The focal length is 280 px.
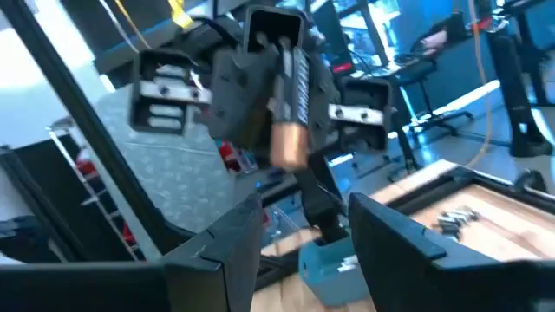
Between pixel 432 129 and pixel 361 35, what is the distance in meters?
1.42

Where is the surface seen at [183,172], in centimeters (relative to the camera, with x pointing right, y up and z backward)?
(-78.9, -12.8, -222.6)

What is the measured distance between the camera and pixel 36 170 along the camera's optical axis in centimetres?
228.0

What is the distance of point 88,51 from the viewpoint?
2.92 metres

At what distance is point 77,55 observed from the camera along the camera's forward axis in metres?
2.91

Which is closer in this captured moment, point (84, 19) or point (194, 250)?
point (194, 250)

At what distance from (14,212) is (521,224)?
3201 millimetres

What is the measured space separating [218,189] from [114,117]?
3.141 feet

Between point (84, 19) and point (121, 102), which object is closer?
point (121, 102)

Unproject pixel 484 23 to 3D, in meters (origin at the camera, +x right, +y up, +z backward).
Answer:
(1.546, 1.014, -2.132)

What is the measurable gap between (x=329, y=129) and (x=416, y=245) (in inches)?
5.77

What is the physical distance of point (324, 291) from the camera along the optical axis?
519mm

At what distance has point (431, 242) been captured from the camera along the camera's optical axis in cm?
6.5

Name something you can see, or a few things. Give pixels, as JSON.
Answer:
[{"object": "held battery", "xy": [290, 103]}]

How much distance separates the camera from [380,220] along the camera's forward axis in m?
0.08

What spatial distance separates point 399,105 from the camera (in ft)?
10.83

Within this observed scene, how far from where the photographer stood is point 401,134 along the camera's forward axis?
268.3 cm
